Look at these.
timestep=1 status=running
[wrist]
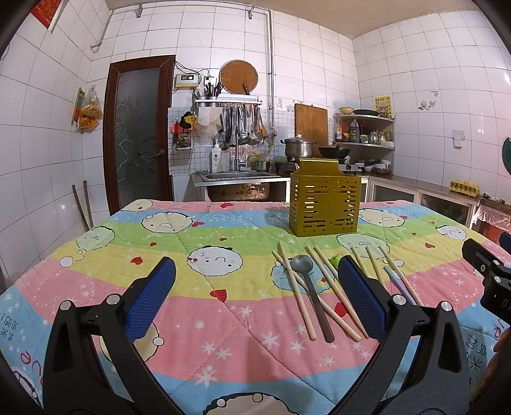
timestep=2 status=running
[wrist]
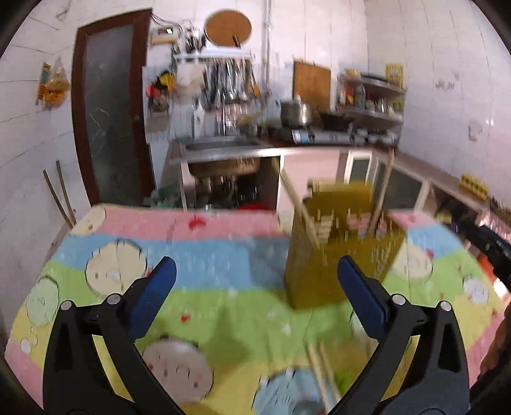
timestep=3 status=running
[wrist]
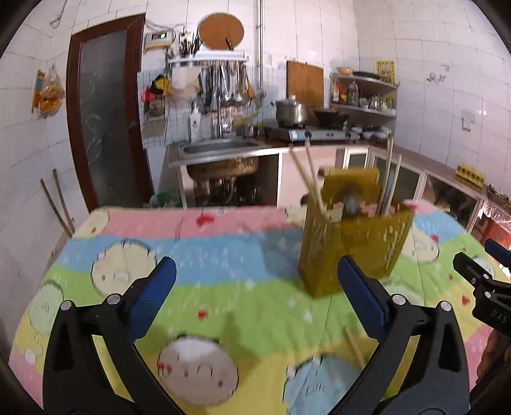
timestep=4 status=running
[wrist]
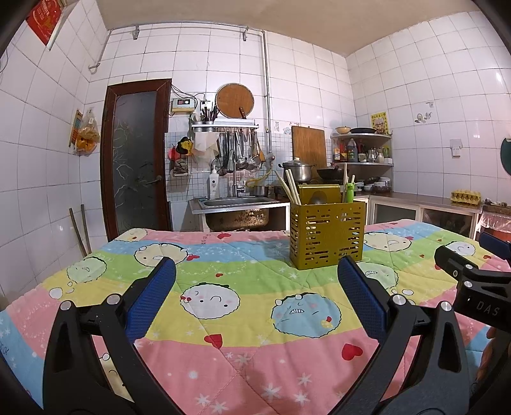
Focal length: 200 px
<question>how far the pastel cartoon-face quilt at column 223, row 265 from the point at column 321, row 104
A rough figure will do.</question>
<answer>The distance is about 2227 mm.</answer>
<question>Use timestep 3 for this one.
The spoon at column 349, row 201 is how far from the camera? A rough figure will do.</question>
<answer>I'd estimate 259 mm.</answer>
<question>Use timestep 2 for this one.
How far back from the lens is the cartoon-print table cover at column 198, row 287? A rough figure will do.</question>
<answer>I'd estimate 278 mm.</answer>
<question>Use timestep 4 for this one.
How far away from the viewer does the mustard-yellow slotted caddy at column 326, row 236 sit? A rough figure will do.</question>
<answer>Looks like 366 mm.</answer>
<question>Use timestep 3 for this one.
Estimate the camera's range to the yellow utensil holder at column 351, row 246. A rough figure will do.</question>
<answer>211 mm.</answer>
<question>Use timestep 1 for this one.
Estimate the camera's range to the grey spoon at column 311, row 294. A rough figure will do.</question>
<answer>Close to 227 mm.</answer>
